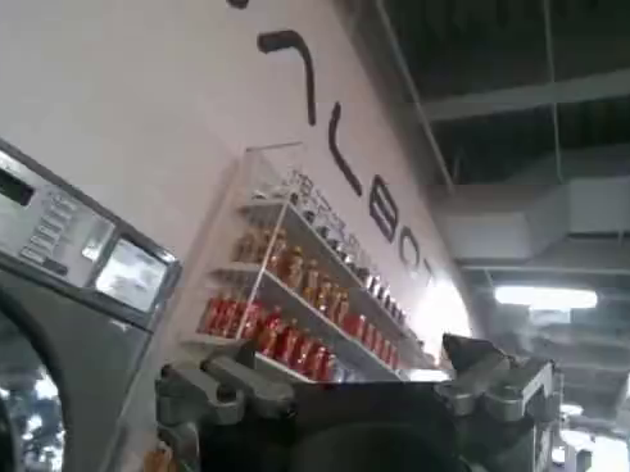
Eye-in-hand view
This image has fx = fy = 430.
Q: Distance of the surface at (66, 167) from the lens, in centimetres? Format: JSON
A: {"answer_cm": 162.8}
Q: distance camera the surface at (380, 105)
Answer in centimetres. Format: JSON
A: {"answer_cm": 439.4}
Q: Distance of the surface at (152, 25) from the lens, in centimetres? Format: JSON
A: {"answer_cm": 197.4}
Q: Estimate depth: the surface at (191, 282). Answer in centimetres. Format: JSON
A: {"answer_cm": 212.6}
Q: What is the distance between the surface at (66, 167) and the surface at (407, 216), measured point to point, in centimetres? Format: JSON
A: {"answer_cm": 405.8}
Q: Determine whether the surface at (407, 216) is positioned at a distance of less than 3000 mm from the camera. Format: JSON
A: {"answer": false}
